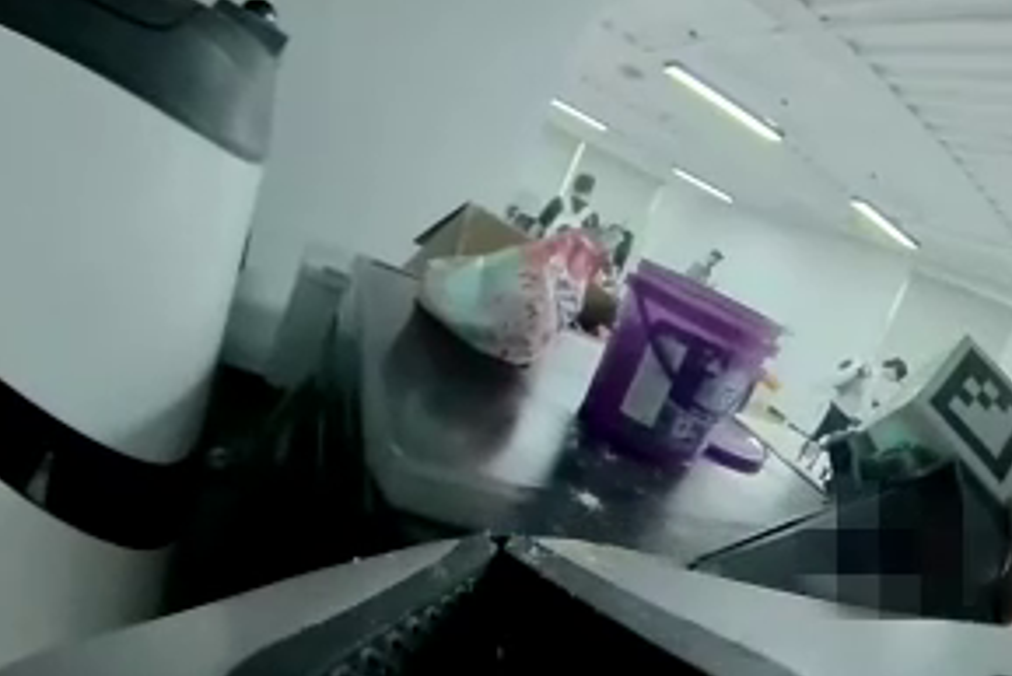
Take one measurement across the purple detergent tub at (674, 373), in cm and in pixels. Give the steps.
Actual span: about 14.1 cm
Edges: (606, 343), (740, 404)
Span in pixels = sqrt((740 - 606)^2 + (404 - 343)^2) = 147 px
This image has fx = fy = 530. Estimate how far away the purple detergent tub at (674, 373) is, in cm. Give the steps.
Distance from the camera = focal length * actual span / span in pixels = 530 * 14.1 / 147 = 50.8 cm
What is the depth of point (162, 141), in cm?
31.7
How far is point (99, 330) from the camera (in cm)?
33.2
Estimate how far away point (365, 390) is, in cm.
37.6
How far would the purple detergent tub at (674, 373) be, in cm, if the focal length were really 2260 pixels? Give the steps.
Distance from the camera = focal length * actual span / span in pixels = 2260 * 14.1 / 147 = 216.8 cm
